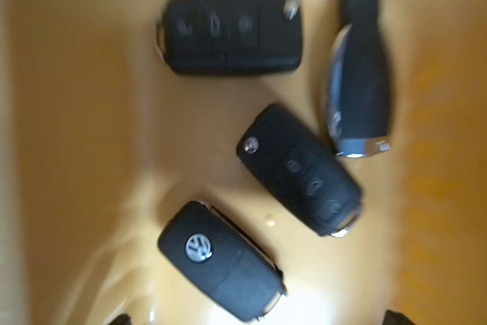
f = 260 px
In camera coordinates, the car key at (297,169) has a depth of 13 cm.
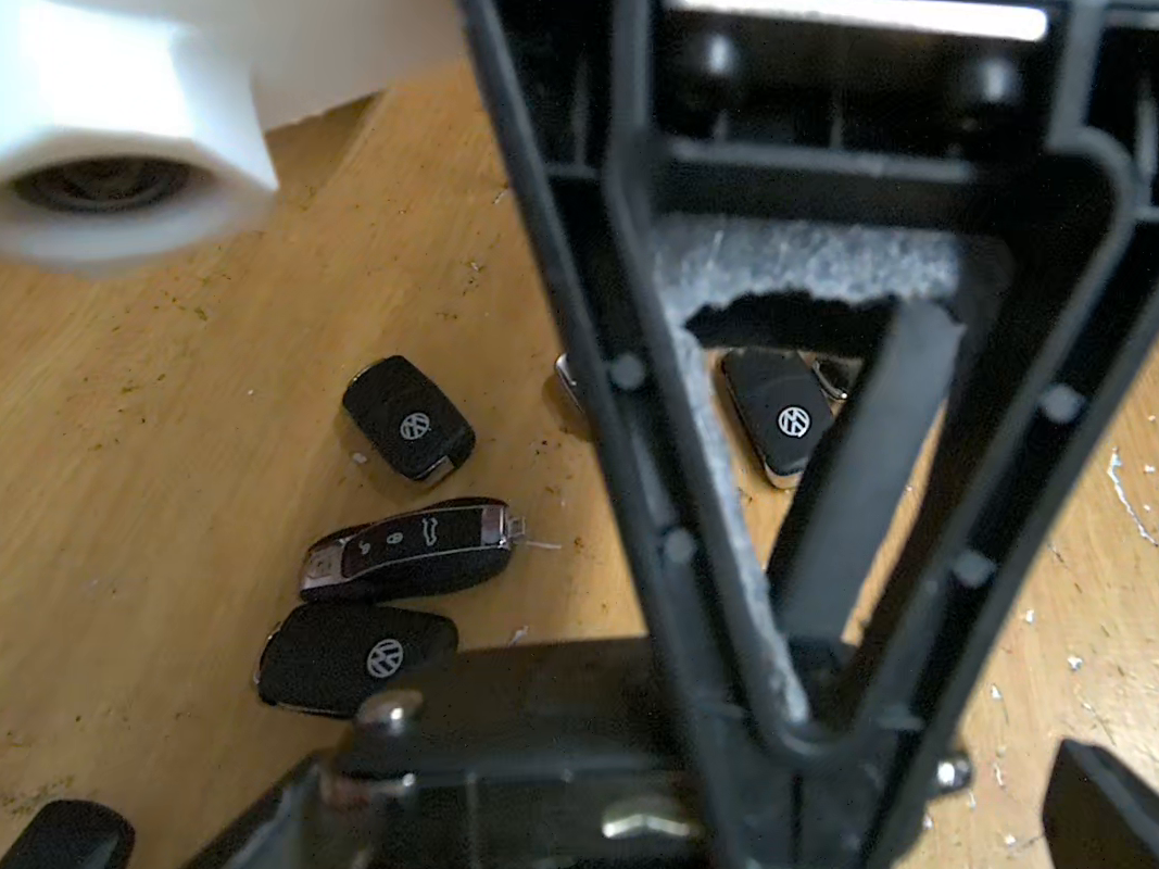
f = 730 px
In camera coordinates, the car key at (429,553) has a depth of 26 cm.
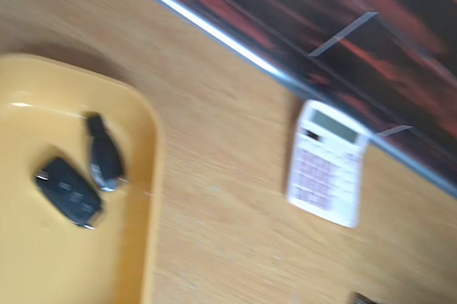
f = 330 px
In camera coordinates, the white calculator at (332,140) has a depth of 49 cm.
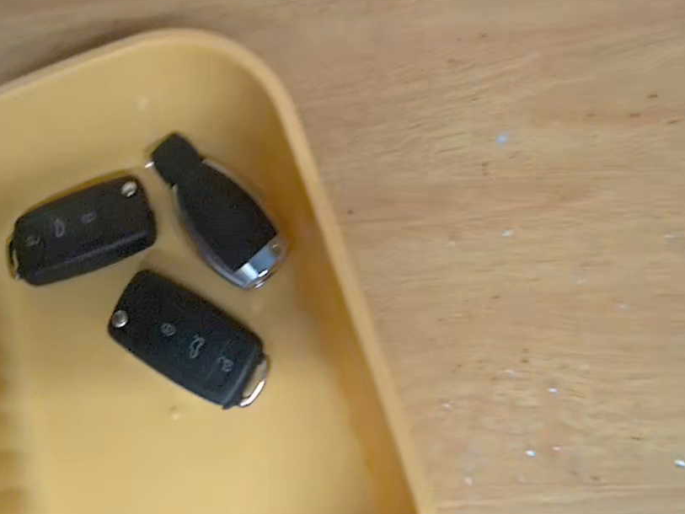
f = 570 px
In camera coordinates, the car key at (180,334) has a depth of 24 cm.
